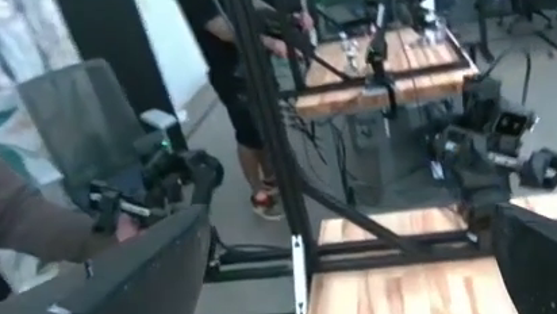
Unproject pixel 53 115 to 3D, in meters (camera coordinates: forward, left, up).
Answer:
(2.219, 1.078, 0.200)

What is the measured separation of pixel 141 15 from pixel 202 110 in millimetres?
1259

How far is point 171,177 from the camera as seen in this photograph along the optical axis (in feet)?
3.046

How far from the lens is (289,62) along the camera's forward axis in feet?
6.614

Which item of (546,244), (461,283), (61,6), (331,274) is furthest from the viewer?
(61,6)

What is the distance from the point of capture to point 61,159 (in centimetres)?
219.5

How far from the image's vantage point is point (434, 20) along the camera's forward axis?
2301 millimetres

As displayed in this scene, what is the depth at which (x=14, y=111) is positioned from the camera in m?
2.678

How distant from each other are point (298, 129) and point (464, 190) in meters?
1.324

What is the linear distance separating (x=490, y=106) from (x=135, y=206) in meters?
0.663

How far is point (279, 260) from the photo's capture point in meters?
0.996

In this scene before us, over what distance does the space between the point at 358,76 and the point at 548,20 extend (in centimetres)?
392.1

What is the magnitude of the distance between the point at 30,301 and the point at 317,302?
33.80 inches

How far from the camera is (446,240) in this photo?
902 millimetres

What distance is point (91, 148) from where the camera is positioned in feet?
7.341

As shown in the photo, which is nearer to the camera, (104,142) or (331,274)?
(331,274)

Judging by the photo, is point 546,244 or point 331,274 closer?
point 546,244

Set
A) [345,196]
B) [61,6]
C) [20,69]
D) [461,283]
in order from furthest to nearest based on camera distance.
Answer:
[61,6]
[20,69]
[345,196]
[461,283]

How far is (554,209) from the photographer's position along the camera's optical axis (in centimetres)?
90.1

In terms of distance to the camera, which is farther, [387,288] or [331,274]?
[331,274]

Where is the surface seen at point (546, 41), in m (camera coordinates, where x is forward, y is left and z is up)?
(4.205, -2.727, 1.177)

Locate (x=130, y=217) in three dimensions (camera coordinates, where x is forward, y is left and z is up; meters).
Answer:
(0.871, 0.280, -0.115)

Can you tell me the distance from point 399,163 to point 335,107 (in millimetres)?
760
